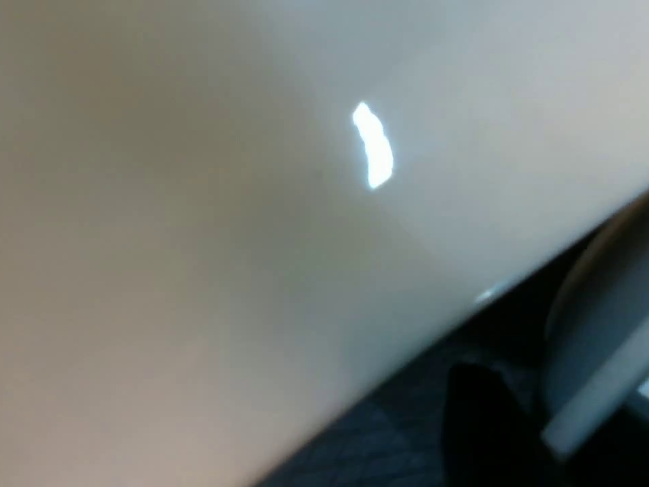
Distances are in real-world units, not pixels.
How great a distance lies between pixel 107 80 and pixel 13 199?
1.6cm

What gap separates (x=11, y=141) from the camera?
0.191ft

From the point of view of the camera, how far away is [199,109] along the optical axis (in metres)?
0.065

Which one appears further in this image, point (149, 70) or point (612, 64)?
point (612, 64)

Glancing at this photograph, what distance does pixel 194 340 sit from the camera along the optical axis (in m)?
0.087

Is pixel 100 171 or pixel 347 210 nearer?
pixel 100 171

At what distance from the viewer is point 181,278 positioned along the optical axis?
3.09 inches

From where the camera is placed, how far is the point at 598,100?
95 millimetres

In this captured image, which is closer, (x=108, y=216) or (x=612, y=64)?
(x=108, y=216)

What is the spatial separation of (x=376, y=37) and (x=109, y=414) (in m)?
0.063

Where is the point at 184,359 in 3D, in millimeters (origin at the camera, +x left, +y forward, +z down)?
(20, 88, 17)

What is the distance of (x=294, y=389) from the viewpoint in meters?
0.105

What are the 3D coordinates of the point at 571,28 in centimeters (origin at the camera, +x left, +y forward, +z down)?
(-3.2, 8.2, -2.8)

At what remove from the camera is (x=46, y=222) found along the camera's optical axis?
0.214ft

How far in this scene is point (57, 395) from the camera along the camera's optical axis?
8.0 centimetres

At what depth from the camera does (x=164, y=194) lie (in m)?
0.070

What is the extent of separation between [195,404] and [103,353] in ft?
0.068

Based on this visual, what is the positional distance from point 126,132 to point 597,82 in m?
0.068

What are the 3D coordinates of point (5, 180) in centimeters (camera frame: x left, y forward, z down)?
(3.2, 6.0, -0.6)

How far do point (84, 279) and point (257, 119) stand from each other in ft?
0.092
